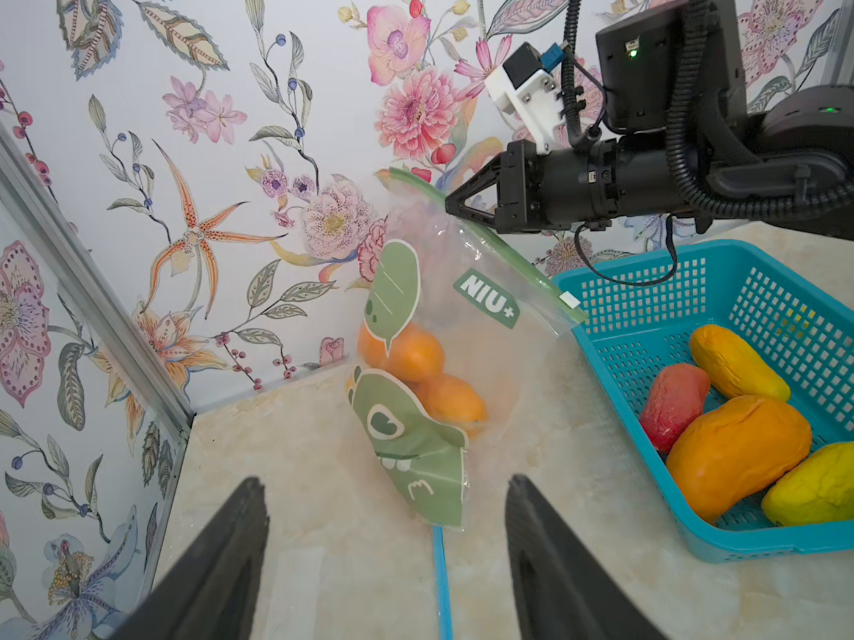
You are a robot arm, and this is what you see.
Operator: Is the blue strip at (439, 538) within a radius of 80 centimetres around the gripper fingertips? True or false?
Robot: true
